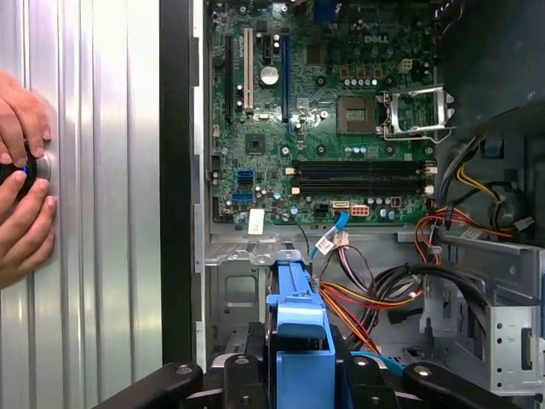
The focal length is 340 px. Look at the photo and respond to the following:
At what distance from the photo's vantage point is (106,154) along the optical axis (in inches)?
15.23

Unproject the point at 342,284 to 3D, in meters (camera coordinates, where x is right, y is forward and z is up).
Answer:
(0.079, 0.380, -0.085)

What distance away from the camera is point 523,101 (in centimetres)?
24.8

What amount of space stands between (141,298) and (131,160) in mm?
160

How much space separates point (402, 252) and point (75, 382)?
16.02 inches

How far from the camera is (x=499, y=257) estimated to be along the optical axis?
263 millimetres

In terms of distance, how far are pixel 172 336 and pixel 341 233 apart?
21.9cm

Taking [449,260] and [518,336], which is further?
[449,260]

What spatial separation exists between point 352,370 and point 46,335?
413mm

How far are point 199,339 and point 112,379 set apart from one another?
247 mm

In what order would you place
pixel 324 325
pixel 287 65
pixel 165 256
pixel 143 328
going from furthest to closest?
pixel 143 328 → pixel 287 65 → pixel 165 256 → pixel 324 325

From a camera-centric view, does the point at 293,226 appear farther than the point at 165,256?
Yes

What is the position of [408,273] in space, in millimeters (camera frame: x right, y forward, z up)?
(134, 332, -63)

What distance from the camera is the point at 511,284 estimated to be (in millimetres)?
251

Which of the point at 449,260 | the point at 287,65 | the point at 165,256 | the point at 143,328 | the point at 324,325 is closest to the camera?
the point at 324,325

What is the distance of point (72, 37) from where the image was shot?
15.15 inches

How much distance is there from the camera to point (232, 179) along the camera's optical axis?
1.206ft

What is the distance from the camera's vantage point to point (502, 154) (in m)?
0.377

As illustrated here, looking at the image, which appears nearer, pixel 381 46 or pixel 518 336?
pixel 518 336

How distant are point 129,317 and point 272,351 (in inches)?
12.63

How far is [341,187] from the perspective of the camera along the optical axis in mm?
364

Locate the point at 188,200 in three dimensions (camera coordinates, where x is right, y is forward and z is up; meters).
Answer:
(-0.053, 0.213, 0.005)

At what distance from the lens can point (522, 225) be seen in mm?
364
